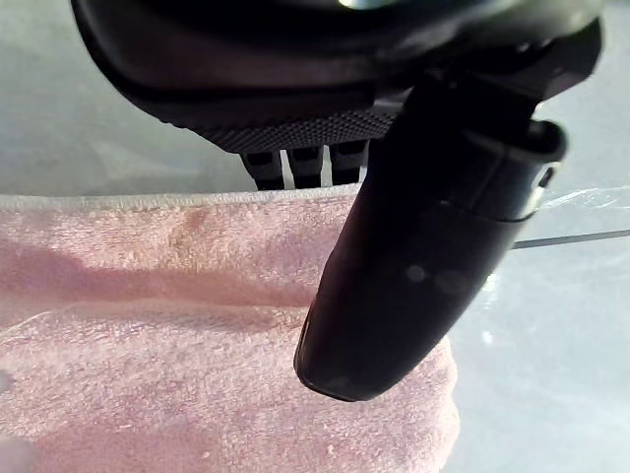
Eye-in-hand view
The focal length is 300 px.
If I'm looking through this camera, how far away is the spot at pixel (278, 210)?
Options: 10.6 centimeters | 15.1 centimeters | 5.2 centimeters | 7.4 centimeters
15.1 centimeters

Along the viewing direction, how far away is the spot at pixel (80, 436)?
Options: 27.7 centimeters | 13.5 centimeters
13.5 centimeters

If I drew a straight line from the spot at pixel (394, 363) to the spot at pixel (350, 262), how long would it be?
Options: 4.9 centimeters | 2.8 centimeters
2.8 centimeters

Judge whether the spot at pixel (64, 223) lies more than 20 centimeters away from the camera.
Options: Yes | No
No

